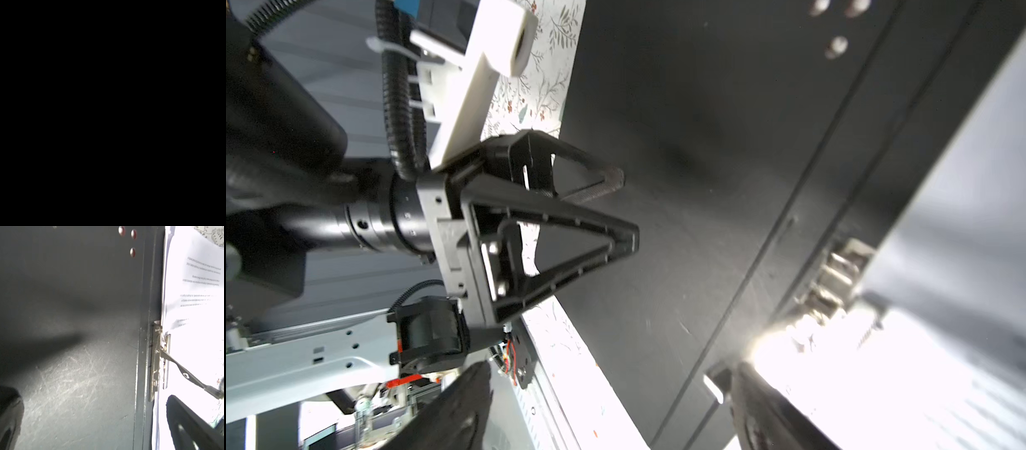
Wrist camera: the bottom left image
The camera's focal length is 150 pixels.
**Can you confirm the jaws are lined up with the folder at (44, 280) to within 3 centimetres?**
no

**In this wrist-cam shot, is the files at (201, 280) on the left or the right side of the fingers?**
right

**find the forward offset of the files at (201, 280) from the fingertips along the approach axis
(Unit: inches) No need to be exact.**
7 inches

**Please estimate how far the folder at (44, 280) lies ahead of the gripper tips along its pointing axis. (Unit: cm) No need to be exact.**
3 centimetres

